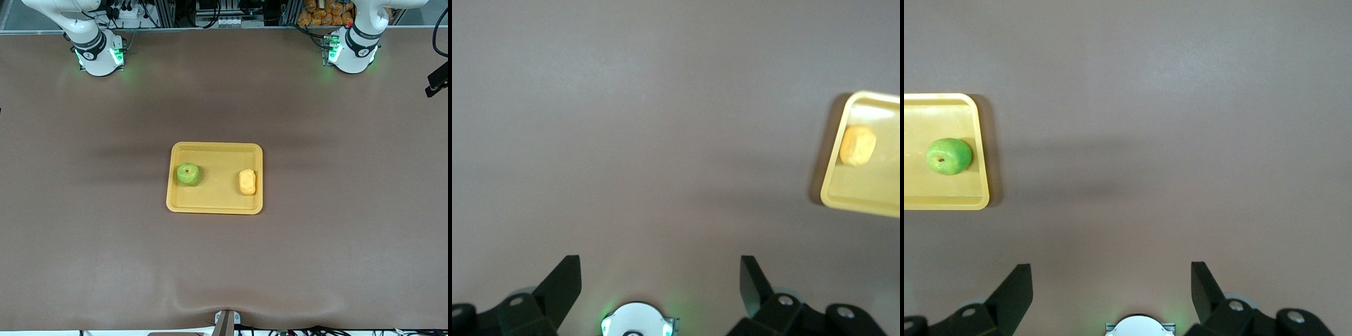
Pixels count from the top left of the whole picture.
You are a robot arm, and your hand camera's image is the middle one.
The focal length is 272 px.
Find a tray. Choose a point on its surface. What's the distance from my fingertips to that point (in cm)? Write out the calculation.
Where the fingertips would meet: at (661, 273), depth ≈ 16.4 cm
Tray: at (844, 197), depth ≈ 64.1 cm
Forward = object depth - fingertip depth = 64.1 - 16.4 = 47.7 cm
Right of the fingertips ≈ 40.6 cm
Down from the fingertips ≈ 0.2 cm
Straight-line distance = sqrt(forward^2 + right^2 + down^2) = sqrt(47.7^2 + 40.6^2 + 0.2^2) = 62.6 cm
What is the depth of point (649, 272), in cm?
69.3
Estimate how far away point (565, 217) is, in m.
0.664
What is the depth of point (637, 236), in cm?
67.1
